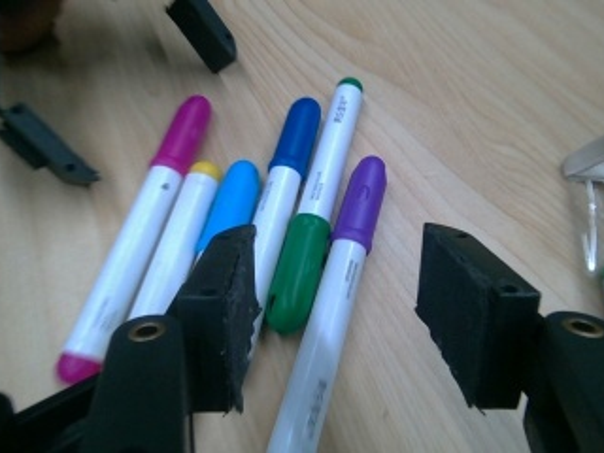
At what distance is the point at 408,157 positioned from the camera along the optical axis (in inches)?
7.98

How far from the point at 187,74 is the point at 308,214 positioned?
0.118m

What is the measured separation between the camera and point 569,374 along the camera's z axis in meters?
0.059

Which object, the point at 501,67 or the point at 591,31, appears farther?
the point at 591,31

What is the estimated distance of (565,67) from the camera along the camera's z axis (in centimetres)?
24.3

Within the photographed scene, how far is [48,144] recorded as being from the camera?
0.160m

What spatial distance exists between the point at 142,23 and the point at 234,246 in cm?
21.4

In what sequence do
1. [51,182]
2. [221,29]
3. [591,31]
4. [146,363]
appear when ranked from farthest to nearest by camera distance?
[591,31] → [221,29] → [51,182] → [146,363]

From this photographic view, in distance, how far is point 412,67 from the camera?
9.29 inches

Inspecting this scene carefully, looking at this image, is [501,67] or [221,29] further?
[501,67]

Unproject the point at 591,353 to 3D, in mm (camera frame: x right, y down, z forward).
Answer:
(43, 19, 61)

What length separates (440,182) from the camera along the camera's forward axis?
0.196m

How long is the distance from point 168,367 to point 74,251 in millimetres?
133

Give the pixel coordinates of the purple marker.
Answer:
(342, 274)

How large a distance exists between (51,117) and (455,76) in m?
0.218

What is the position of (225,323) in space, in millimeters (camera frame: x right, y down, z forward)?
(-13, 17, 72)

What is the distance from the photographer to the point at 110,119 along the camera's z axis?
206mm

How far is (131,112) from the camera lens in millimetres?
209
